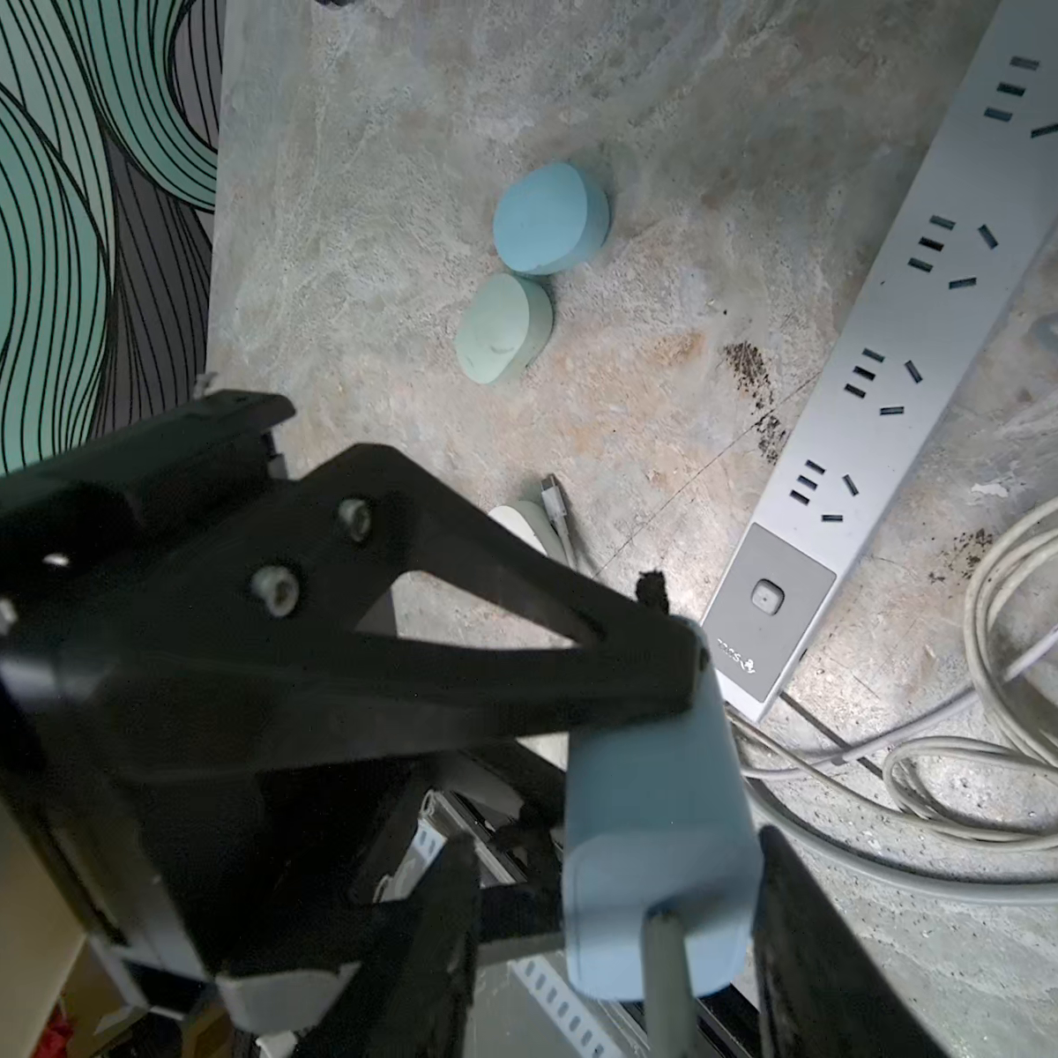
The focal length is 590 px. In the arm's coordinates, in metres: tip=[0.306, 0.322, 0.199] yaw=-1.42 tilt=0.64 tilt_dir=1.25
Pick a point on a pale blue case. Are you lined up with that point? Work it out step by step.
Pale blue case: pixel (651, 817)
Spot straight below the gripper: (602, 862)
Error right in the picture ~ 0.011 m
Error up in the picture ~ 0.015 m
Picture right, in the arm's axes = (cos(yaw), sin(yaw)) = (cos(-1.42), sin(-1.42)) = (0.150, -0.989)
Picture up, in the arm's axes = (-sin(yaw), cos(yaw)) = (0.989, 0.150)
Move = error right * picture right + error up * picture up = 0.011 * (0.150, -0.989) + 0.015 * (0.989, 0.150) = (0.016, -0.009) m
New position = tip + move = (0.306, 0.322) + (0.016, -0.009) = (0.322, 0.313) m
Distance to move = sqrt(0.016**2 + (-0.009)**2) = 0.018 m
Lined up (within 0.02 m)? 0.018 < 0.02, so yes
